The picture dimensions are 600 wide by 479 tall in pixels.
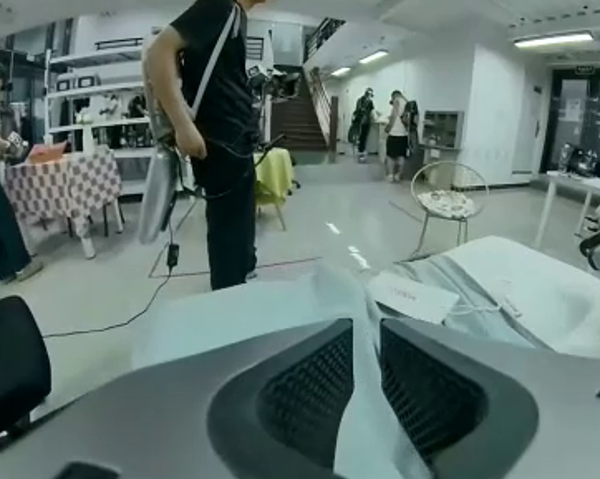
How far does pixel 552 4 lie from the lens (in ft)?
3.79

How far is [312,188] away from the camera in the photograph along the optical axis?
3.64 m

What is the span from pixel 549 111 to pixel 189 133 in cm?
631.3

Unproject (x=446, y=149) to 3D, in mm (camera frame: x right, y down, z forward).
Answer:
(2265, -1389, 3280)

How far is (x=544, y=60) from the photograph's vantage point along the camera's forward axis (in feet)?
8.15

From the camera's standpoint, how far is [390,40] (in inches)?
157.85

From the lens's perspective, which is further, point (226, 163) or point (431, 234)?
point (431, 234)

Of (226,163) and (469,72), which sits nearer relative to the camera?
(226,163)

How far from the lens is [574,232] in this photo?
178.3cm

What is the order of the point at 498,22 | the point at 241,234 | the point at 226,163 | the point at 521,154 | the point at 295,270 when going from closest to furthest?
the point at 226,163
the point at 241,234
the point at 295,270
the point at 498,22
the point at 521,154

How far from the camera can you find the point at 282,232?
7.616 ft

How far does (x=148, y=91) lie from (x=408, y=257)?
73.18 inches

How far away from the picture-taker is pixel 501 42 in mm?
2342

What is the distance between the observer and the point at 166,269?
6.001 ft

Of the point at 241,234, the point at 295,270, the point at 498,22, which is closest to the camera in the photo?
the point at 241,234

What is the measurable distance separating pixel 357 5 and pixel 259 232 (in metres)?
3.60

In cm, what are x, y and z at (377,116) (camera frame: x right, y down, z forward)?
(158.5, -267.0, 481.4)

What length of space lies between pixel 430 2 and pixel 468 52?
99.5 centimetres

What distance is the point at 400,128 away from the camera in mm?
3542

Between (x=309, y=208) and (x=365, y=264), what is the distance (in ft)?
4.28

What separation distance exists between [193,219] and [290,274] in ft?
4.81

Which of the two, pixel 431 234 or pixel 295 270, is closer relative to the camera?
pixel 295 270

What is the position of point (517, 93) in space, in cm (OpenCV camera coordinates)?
(373.1, -253.0, 279.3)
